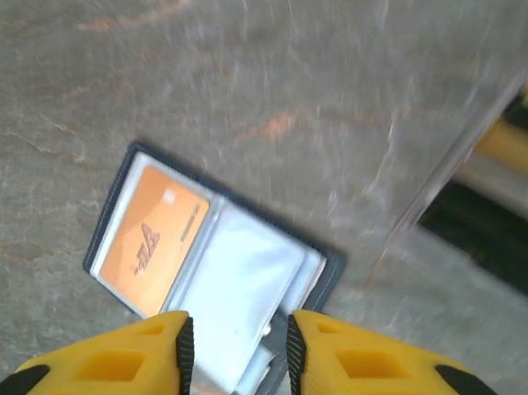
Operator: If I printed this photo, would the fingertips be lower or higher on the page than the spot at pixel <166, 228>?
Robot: Lower.
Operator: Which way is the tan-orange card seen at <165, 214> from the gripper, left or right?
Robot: Left.
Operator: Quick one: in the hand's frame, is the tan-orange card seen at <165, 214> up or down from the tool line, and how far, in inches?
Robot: 1.6 inches down.
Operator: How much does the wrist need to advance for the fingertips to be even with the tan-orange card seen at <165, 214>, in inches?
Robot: 5.0 inches.
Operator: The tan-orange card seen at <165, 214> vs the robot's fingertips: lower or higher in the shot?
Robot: Higher.
